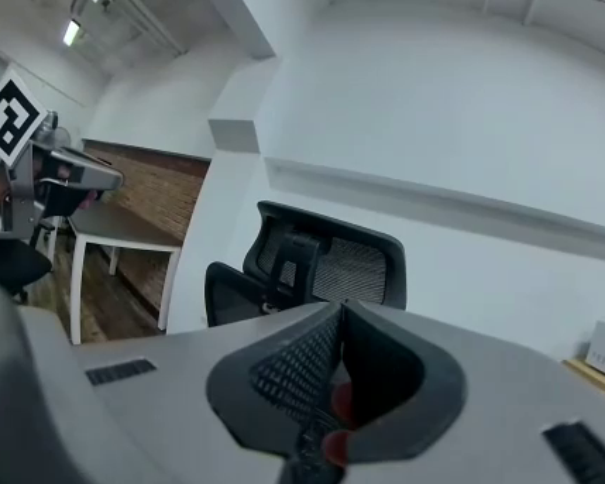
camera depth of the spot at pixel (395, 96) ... 93 cm
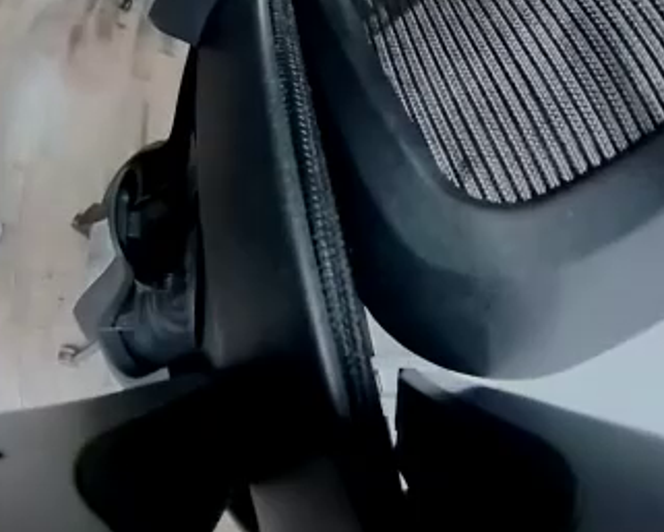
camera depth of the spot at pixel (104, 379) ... 80 cm
